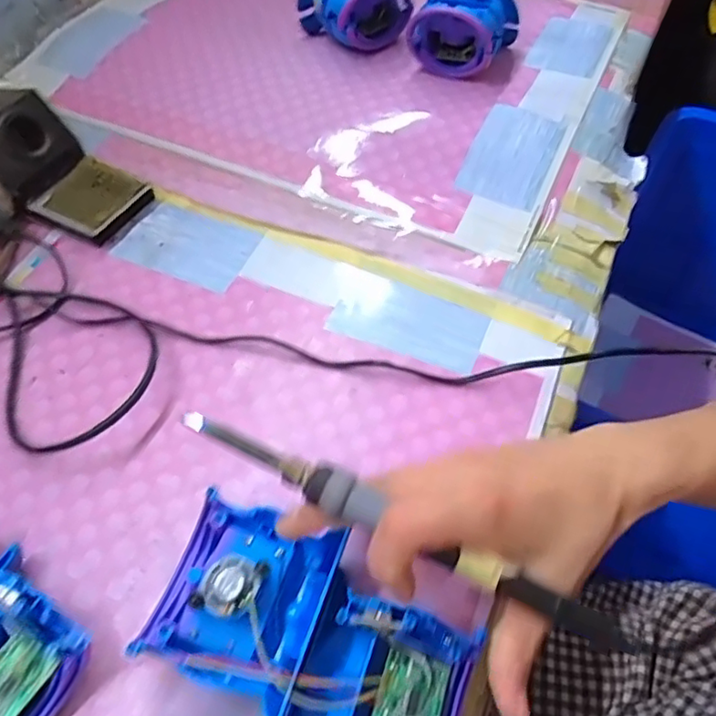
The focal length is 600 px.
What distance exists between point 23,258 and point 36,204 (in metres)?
0.046

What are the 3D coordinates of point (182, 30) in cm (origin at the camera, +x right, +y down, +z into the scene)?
(-18.6, -34.9, 62.7)

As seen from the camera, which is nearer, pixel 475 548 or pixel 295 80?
pixel 475 548

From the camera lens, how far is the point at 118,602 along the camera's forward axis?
0.336 m

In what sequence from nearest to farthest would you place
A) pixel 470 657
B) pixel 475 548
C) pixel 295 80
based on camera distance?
1. pixel 475 548
2. pixel 470 657
3. pixel 295 80

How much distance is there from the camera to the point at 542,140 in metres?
0.498

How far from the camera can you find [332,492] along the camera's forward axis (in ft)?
0.901

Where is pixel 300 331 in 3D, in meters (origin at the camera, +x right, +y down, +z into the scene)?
(-0.040, -0.019, 0.422)

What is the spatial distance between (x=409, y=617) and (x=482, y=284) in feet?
0.802

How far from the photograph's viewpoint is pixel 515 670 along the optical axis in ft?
0.842

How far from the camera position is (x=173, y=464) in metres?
0.374

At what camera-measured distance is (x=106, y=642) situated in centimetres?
32.7

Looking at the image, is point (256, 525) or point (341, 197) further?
point (341, 197)

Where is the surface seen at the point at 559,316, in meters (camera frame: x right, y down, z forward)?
(0.146, -0.030, 0.426)

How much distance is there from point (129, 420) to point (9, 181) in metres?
0.229

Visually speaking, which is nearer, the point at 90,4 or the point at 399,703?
the point at 399,703

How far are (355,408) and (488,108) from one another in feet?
1.020

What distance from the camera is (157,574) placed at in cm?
34.0

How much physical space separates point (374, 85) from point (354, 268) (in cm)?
21.3

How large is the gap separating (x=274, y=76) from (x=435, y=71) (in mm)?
155

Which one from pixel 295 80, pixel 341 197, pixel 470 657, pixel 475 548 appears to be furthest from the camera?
pixel 295 80

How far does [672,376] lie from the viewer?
901 mm

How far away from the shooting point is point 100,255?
0.471 metres
